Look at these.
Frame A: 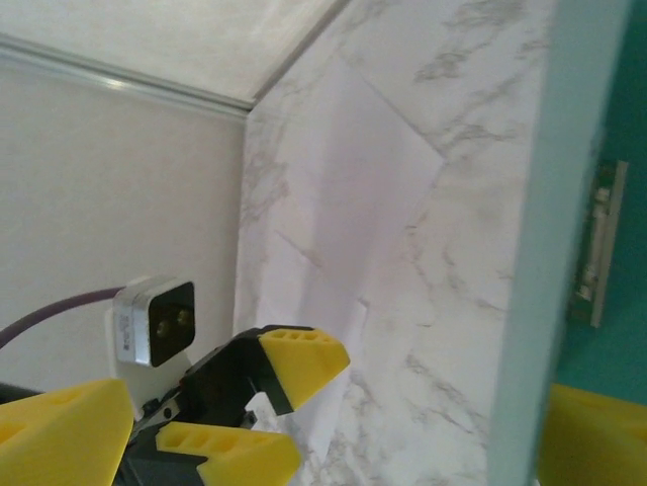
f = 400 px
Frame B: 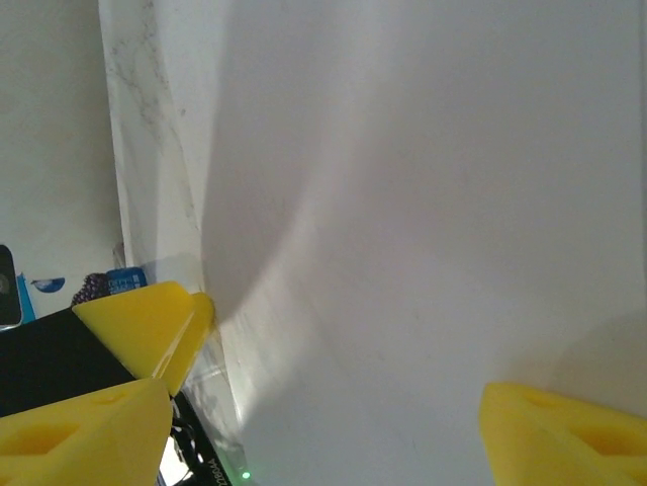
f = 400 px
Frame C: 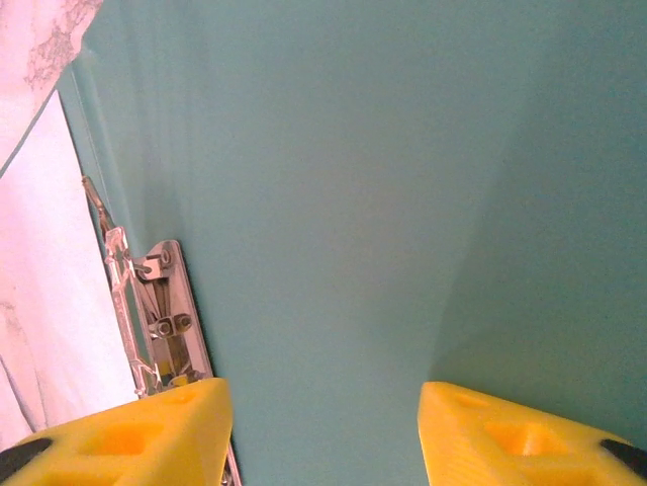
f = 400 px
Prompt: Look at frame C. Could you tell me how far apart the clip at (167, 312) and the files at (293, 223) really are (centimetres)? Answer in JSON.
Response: {"estimate_cm": 6.9}

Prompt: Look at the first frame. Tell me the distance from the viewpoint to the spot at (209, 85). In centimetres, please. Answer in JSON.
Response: {"estimate_cm": 83.5}

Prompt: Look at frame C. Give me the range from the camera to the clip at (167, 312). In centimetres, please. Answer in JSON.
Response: {"estimate_cm": 14.7}

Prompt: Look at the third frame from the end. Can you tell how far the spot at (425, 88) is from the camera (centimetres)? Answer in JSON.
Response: {"estimate_cm": 38.0}

